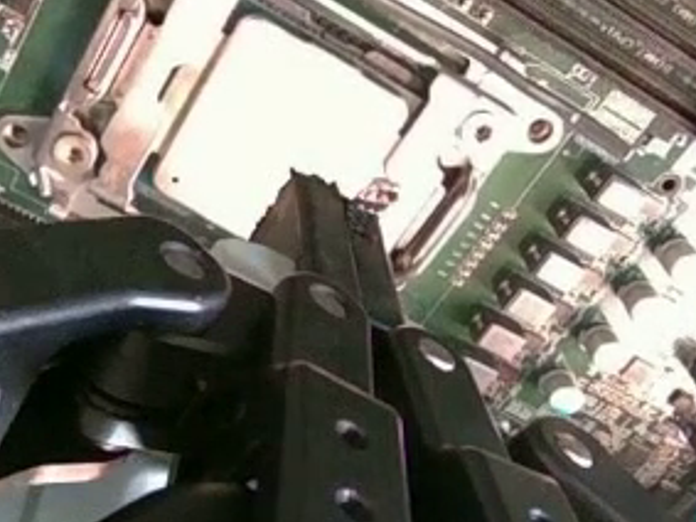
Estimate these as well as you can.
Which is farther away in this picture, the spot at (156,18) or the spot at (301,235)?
The spot at (156,18) is the more distant one.

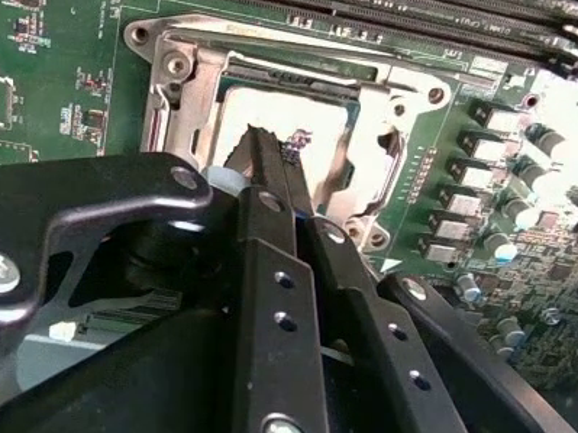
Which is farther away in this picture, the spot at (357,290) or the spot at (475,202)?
The spot at (475,202) is the more distant one.

